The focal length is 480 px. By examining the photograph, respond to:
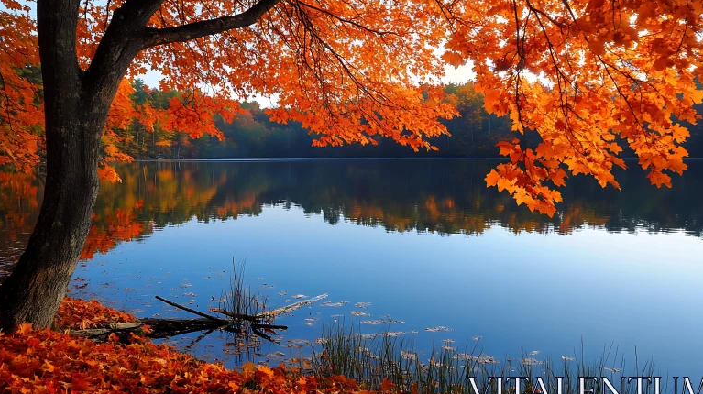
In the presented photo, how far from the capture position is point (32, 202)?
73.6 ft

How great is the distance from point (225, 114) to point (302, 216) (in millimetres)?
14013

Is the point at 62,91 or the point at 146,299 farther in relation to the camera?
the point at 146,299

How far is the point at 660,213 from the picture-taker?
23121 millimetres

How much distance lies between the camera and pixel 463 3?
6700mm

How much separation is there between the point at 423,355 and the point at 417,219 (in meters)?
14.3

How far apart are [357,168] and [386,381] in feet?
194

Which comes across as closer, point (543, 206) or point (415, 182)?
point (543, 206)

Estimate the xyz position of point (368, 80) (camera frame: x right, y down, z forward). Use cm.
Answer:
(32, -215, 885)

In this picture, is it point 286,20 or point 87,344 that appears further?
point 286,20

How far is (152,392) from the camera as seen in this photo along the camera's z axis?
3622 millimetres

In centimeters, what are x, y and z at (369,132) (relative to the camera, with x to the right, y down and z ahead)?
(34, -121, 902)

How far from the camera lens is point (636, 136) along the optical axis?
4.04 m

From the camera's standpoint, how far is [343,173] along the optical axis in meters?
52.7

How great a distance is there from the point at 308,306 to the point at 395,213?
47.5ft

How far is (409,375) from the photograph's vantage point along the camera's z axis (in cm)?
557

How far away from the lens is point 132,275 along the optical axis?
1109 centimetres

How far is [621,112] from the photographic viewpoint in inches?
158

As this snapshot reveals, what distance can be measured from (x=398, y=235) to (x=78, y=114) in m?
14.1

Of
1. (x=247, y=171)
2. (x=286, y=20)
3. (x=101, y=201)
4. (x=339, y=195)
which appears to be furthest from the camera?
(x=247, y=171)

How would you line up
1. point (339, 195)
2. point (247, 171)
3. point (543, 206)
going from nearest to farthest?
point (543, 206), point (339, 195), point (247, 171)

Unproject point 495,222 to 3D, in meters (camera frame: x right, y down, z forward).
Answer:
(6.12, 1.07, 20.47)

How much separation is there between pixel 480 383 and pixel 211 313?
15.6 feet
